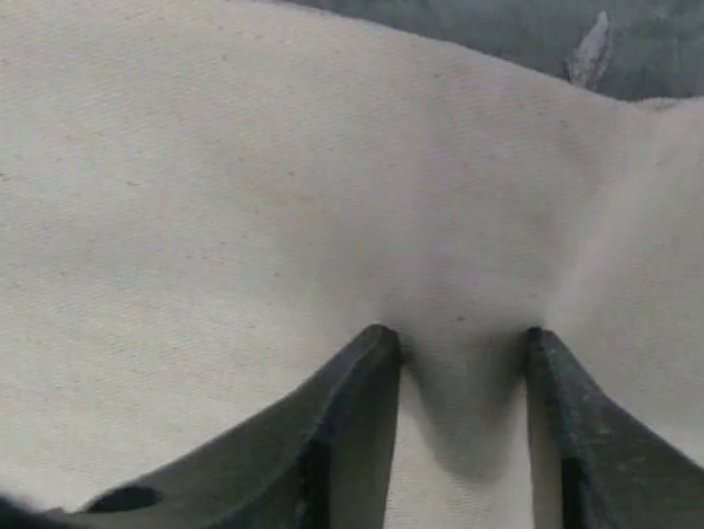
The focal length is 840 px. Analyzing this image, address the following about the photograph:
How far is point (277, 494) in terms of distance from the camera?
0.078 meters

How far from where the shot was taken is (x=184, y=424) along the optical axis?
16.4cm

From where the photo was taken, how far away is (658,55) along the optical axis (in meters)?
0.130

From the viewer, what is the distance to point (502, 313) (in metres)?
0.147

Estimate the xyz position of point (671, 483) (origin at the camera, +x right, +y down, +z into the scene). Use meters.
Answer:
(0.030, 0.021, 0.076)

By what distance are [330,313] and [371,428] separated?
4.0 centimetres

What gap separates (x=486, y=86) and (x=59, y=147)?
0.073 meters

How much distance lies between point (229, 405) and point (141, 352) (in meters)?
0.018

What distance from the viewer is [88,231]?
0.155 meters

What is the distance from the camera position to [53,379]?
0.165 m

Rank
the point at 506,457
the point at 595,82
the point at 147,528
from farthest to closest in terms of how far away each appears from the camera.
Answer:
1. the point at 506,457
2. the point at 595,82
3. the point at 147,528

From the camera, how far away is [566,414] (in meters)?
0.098

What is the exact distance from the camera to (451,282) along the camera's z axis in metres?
0.147

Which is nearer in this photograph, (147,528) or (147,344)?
(147,528)

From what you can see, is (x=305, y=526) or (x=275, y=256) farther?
(x=275, y=256)

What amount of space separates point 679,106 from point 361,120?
5.2cm

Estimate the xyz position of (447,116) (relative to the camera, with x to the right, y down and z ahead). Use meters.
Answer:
(0.016, -0.024, 0.138)

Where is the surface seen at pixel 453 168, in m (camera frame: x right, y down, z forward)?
(0.017, -0.016, 0.141)

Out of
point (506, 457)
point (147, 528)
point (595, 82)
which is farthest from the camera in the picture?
point (506, 457)

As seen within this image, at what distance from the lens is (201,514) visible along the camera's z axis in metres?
0.072

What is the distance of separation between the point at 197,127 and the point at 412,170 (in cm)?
3.6

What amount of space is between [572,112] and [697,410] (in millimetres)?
59
